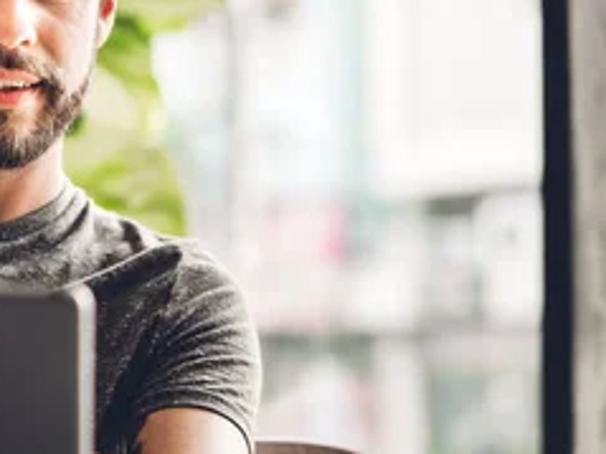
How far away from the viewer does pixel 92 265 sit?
1.78 m

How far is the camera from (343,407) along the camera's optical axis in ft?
23.5

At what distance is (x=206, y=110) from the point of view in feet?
23.5

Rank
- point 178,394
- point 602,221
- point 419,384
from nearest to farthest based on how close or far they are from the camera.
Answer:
point 178,394 → point 602,221 → point 419,384

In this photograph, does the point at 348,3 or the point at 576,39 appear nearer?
the point at 576,39

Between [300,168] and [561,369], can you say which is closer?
[561,369]

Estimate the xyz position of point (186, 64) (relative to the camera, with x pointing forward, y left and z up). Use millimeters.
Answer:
(7105, 432, 601)

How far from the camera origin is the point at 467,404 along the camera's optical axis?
6.77m

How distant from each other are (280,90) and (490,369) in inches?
54.5

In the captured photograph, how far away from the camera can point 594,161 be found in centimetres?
253

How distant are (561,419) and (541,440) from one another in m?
0.05

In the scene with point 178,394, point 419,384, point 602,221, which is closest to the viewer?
point 178,394

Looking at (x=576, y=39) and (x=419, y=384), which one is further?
(x=419, y=384)

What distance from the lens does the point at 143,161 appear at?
278 cm

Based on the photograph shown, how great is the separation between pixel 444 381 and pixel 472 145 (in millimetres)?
946

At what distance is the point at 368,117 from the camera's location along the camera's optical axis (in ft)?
24.8

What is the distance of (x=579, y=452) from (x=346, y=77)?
5.07m

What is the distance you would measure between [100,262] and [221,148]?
550 cm

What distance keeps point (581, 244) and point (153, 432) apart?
103 centimetres

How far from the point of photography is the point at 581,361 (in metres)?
2.53

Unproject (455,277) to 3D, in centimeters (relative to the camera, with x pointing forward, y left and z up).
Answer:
(711, -56, -19)

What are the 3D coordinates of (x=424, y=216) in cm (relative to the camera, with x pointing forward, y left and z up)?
(717, -45, 4)

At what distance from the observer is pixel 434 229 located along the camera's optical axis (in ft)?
23.3
